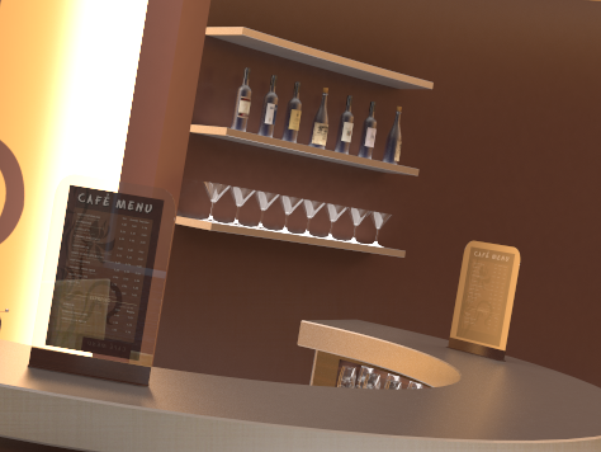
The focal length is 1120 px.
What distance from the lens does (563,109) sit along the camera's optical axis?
21.5ft

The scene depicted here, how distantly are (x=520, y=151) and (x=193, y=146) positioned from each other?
7.10ft

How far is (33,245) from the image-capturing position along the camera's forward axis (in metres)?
5.45

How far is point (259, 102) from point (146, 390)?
10.6 ft

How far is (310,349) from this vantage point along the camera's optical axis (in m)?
5.77

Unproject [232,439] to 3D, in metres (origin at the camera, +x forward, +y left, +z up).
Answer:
(2.14, 0.13, -0.41)

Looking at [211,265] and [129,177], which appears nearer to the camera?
[211,265]

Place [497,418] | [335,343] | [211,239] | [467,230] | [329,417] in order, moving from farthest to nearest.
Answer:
[467,230] > [211,239] > [335,343] > [497,418] > [329,417]

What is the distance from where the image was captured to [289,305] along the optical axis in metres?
5.66

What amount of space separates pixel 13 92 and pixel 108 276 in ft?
10.2

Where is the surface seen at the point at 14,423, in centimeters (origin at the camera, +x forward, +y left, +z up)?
(211, 54, -37)

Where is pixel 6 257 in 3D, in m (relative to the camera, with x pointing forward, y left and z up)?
(5.33, 1.40, -0.15)

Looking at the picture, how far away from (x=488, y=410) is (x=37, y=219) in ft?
10.5

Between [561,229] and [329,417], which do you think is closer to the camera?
[329,417]

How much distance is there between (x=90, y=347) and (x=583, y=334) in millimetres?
4873

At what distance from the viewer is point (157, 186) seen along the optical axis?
5236 millimetres

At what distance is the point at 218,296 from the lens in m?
5.35

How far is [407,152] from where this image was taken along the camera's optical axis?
602 cm

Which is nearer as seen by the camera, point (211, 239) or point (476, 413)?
point (476, 413)

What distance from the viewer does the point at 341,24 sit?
223 inches

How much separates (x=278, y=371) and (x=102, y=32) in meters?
1.91

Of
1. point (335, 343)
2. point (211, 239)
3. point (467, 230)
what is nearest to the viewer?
point (335, 343)

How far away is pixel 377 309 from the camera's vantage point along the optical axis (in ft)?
19.7
